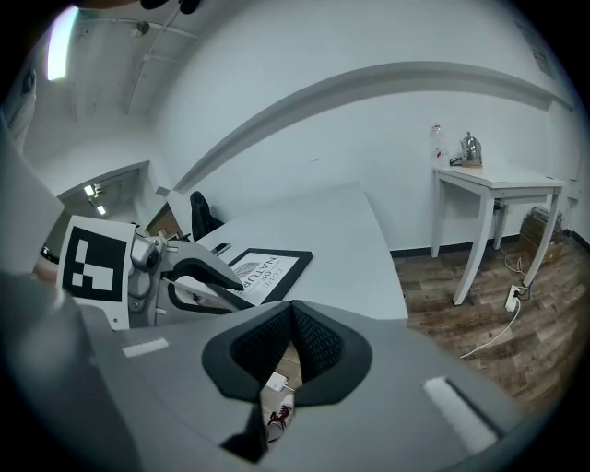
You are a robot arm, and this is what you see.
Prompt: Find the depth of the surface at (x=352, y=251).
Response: 25.3 cm

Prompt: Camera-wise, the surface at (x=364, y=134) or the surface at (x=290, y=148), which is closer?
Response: the surface at (x=364, y=134)

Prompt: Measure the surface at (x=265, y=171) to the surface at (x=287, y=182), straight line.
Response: 23.7 cm

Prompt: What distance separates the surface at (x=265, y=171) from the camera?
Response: 119.3 cm

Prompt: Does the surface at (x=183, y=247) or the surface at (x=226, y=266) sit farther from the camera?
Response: the surface at (x=226, y=266)

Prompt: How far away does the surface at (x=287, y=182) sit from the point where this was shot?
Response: 116.5 cm

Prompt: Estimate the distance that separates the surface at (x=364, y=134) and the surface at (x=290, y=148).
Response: 56.3 cm

